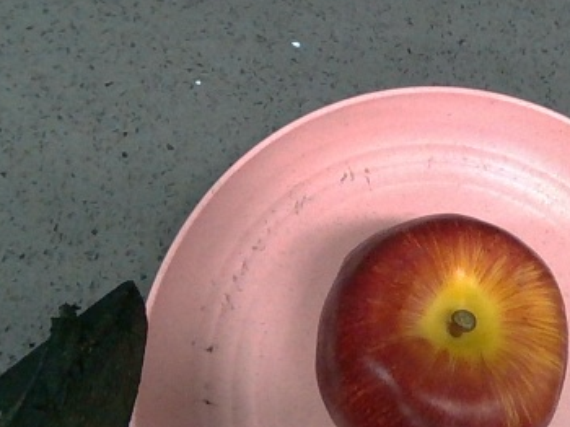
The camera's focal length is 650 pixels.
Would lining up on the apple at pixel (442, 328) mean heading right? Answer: Yes
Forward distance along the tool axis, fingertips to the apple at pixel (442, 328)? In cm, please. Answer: 5.5
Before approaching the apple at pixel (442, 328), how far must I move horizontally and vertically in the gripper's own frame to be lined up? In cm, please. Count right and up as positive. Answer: (1.5, -5.5)
